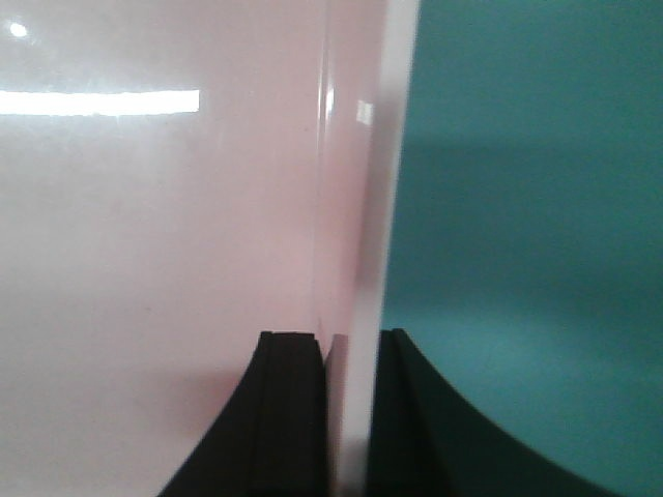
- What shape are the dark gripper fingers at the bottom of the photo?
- They are wedge-like, getting narrower toward their tips.
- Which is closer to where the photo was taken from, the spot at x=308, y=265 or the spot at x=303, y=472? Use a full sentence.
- Weighing the spot at x=308, y=265 against the spot at x=303, y=472 for camera distance, the nearer is the spot at x=303, y=472.
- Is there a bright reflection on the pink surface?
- Yes, a bright white reflection shows on the pink surface.
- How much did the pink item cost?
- The photo can't tell me what the pink item cost.
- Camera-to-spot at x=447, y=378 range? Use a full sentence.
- From the viewpoint of this photo, the spot at x=447, y=378 is 547 mm away.
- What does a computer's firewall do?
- Blocks unwanted network traffic.
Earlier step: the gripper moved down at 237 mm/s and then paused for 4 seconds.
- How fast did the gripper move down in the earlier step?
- It moved down at 237 mm/s.
